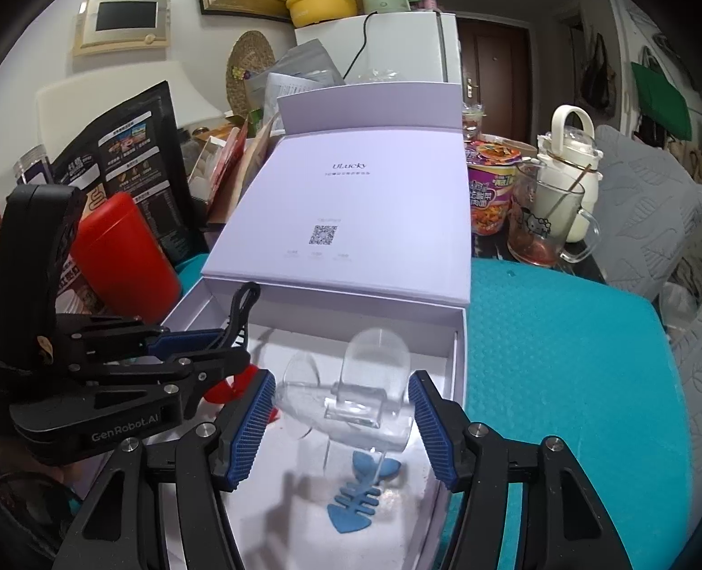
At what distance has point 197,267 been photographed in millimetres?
327

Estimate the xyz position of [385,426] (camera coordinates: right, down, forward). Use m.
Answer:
(0.012, 0.049, 0.086)

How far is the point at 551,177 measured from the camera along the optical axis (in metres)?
0.25

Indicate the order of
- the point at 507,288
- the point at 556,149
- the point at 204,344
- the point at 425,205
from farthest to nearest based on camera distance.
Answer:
the point at 556,149 > the point at 507,288 > the point at 425,205 > the point at 204,344

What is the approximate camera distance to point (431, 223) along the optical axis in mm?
196

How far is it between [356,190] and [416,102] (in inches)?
5.53

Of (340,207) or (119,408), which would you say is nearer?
(119,408)

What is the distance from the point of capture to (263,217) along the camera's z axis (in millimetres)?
240

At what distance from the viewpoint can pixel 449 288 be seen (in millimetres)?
168

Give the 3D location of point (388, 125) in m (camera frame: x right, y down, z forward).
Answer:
(0.044, -0.185, 0.281)

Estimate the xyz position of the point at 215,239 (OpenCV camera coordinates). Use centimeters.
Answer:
(-17.9, -6.2, 33.3)

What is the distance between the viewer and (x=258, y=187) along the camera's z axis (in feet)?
0.88

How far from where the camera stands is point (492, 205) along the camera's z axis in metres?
0.30

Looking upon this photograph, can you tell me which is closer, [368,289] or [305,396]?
[305,396]

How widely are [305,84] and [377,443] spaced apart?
457 mm

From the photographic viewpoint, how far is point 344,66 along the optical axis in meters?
0.65

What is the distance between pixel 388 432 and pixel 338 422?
0.02 metres

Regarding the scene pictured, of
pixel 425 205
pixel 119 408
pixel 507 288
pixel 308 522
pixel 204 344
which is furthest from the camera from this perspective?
pixel 507 288

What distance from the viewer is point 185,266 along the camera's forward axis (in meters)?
0.34

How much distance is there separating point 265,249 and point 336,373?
0.374ft

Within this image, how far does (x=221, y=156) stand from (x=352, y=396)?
0.35 meters

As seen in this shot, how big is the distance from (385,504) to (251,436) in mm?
104

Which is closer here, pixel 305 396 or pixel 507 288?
pixel 305 396
